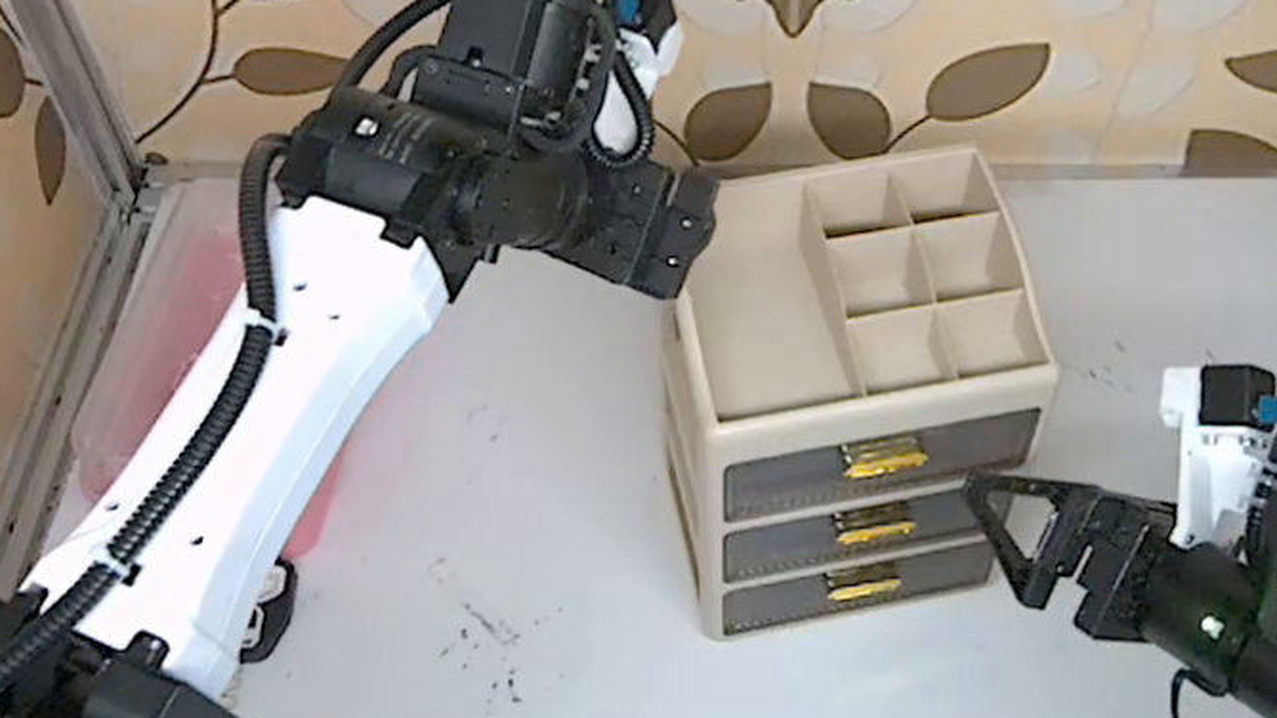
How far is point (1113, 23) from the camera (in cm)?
114.8
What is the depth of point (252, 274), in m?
0.509
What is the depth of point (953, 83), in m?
1.203
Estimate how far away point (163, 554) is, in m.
0.468
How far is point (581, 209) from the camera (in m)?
0.676
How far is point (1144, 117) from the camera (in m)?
1.221
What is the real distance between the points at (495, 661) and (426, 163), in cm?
49.6
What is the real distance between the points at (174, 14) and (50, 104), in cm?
14.1
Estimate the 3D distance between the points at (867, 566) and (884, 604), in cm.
5.8
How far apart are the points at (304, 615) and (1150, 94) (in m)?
0.804
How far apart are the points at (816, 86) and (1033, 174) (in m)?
0.210
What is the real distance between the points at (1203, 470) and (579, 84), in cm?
35.0
